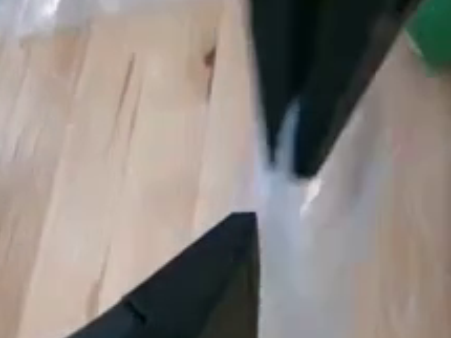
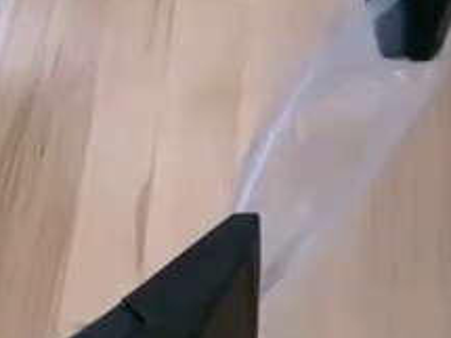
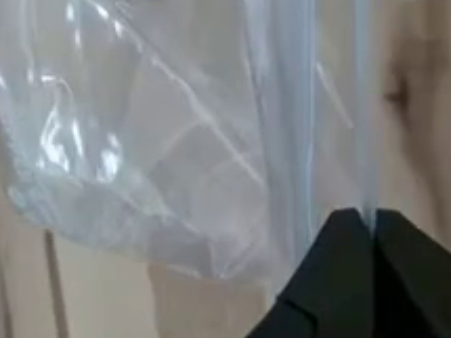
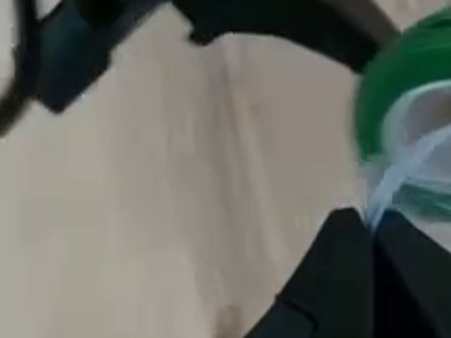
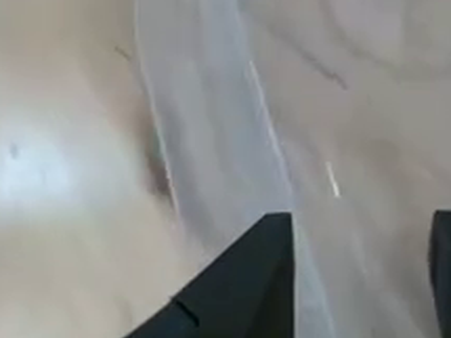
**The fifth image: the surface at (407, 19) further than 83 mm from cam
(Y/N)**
Y

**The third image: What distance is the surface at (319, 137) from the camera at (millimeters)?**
The z-distance from the camera to the surface at (319, 137) is 159 mm.

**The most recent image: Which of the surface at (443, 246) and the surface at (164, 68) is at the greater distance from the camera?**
Given the surface at (443, 246) and the surface at (164, 68), the farther one from the lens is the surface at (164, 68).

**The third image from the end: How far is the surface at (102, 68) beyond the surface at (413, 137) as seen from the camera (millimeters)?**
How much farther the surface at (102, 68) is than the surface at (413, 137) from the camera: 37 mm.

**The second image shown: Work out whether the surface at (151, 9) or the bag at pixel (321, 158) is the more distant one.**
Comparing the bag at pixel (321, 158) and the surface at (151, 9), the more distant object is the surface at (151, 9).

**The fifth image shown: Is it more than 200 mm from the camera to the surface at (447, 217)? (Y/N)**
N

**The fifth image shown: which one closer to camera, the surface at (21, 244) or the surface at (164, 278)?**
Between the surface at (21, 244) and the surface at (164, 278), the lens is nearest to the surface at (164, 278).

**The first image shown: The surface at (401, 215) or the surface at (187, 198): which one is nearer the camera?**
Of the surface at (401, 215) and the surface at (187, 198), the shallower in depth is the surface at (401, 215).

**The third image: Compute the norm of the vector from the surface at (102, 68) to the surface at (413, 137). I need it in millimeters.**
The 3D distance between the surface at (102, 68) and the surface at (413, 137) comes to 90 mm.

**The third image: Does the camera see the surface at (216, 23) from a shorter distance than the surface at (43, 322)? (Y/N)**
Y

